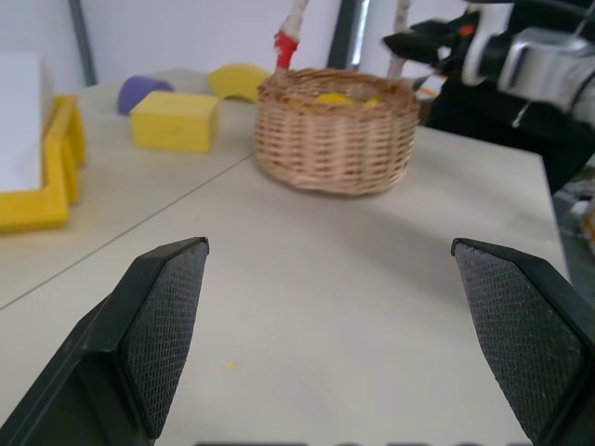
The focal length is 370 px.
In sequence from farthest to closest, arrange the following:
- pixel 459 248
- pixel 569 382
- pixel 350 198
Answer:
pixel 350 198, pixel 459 248, pixel 569 382

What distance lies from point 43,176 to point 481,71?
0.439m

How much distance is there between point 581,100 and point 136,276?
40.0 centimetres

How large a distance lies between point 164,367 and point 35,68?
0.467m

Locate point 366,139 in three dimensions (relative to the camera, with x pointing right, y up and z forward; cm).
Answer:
(7.4, 9.3, 39.9)

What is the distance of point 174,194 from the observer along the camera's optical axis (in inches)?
16.55

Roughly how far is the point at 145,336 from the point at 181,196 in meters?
0.374

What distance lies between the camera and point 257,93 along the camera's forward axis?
43.5cm

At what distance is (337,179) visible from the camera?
415 mm

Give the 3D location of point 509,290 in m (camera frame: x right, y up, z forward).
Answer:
(0.045, -0.014, 0.078)

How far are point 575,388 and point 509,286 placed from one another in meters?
0.022

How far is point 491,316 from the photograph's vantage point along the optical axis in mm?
85

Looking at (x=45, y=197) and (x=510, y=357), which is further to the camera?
(x=45, y=197)

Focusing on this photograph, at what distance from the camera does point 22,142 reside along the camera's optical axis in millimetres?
359

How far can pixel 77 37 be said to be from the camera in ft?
2.878

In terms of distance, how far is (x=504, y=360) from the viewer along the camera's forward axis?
0.261ft

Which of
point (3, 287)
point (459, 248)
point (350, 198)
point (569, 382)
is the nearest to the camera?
point (569, 382)

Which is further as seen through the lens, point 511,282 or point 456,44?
point 456,44

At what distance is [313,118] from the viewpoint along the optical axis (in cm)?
38.7

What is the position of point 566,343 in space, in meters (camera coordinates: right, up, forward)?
(0.045, -0.020, 0.061)

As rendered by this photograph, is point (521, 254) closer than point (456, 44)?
Yes

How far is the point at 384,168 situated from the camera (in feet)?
1.408

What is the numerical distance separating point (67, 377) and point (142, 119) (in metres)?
0.495
